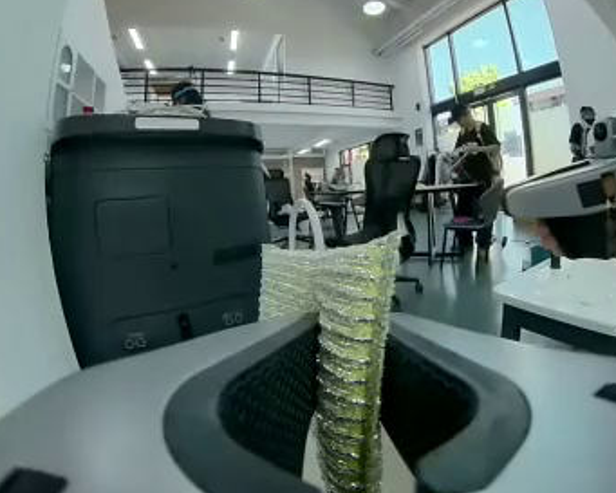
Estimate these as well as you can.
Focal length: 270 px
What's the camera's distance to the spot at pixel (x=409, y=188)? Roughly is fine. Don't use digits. One hundred fifty-four centimetres
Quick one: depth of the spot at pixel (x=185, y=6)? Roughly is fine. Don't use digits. Three hundred eighty-nine centimetres
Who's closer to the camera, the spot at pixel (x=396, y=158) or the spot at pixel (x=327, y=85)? The spot at pixel (x=396, y=158)
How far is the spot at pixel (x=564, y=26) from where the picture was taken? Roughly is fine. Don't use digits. Two hundred four centimetres
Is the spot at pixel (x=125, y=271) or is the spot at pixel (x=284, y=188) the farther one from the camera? The spot at pixel (x=284, y=188)
